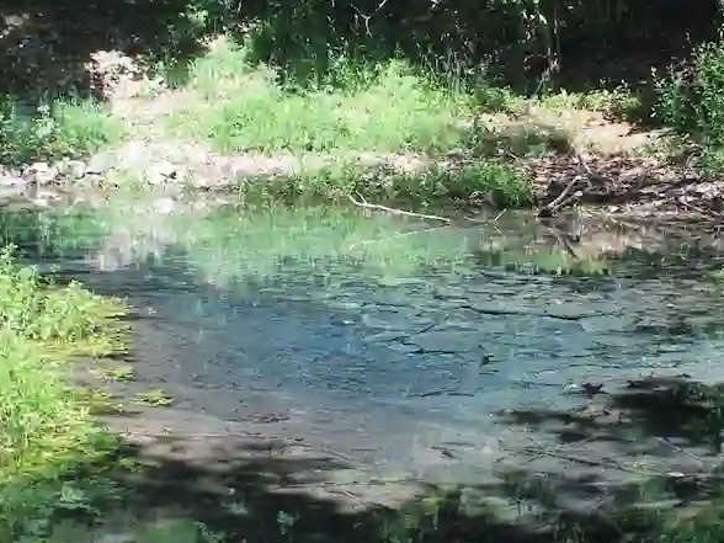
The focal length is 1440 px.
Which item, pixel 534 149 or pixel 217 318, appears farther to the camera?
pixel 534 149

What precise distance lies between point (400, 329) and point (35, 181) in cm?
847

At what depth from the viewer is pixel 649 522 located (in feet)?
18.2

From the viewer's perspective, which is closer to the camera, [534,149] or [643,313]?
[643,313]

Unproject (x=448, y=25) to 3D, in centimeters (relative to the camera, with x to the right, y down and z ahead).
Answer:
(115, -328, 1912)

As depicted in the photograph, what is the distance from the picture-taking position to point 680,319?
9223mm

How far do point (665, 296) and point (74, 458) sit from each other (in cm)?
500

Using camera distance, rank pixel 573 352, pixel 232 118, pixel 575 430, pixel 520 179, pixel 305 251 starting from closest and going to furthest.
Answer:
pixel 575 430
pixel 573 352
pixel 305 251
pixel 520 179
pixel 232 118

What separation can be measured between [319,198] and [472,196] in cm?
166

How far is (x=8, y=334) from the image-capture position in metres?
7.72

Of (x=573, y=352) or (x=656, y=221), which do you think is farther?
(x=656, y=221)

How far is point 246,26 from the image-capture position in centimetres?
2009

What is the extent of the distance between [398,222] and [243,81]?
5.60 metres

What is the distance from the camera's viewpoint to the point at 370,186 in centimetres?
1509

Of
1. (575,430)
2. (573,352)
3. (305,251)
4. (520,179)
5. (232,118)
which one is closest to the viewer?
(575,430)

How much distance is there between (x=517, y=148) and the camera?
15.6m

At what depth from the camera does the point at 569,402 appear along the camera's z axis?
24.1ft

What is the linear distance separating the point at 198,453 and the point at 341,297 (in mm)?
3700

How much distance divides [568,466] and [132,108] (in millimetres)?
13220

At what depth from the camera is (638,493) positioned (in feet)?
19.4

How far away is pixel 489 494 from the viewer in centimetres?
593

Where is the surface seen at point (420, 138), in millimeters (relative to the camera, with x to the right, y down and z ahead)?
(654, -1488, 16083)

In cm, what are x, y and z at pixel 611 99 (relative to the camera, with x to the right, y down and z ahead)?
(287, -199, 1657)
